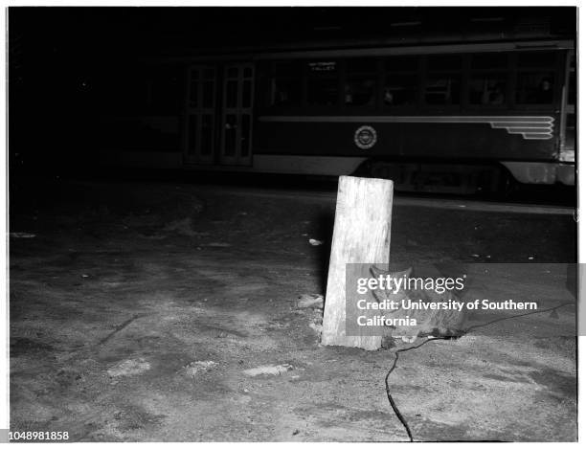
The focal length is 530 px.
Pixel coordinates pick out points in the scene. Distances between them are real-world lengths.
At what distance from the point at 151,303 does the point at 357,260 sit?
1641 mm

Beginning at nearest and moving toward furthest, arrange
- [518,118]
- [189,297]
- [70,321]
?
1. [70,321]
2. [189,297]
3. [518,118]

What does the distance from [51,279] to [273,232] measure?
3.19m

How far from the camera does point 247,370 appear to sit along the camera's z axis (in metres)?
2.64

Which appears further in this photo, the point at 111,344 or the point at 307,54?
the point at 307,54

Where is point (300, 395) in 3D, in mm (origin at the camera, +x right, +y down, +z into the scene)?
(32, 768, 2381)

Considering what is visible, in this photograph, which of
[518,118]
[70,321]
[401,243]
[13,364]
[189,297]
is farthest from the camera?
[518,118]

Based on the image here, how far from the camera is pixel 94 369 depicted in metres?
2.62

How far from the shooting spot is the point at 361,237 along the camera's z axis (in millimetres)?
2877

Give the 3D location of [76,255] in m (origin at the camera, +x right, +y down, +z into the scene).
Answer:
(-2.20, 0.31, 5.39)

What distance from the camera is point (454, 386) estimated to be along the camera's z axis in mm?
2498

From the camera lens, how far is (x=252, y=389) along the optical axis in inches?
96.2

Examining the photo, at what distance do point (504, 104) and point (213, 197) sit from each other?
532cm

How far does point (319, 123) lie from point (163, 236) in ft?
16.0

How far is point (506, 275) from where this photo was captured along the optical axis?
16.7 ft

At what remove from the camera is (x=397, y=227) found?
6.91 metres

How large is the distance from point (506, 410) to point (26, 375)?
2183 millimetres

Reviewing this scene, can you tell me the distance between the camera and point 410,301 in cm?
312

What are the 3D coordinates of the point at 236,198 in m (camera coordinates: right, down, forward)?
(-0.86, -0.39, 8.06)

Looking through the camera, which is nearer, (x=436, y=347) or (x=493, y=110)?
(x=436, y=347)

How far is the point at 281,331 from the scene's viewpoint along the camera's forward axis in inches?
127

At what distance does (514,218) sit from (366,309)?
472 centimetres
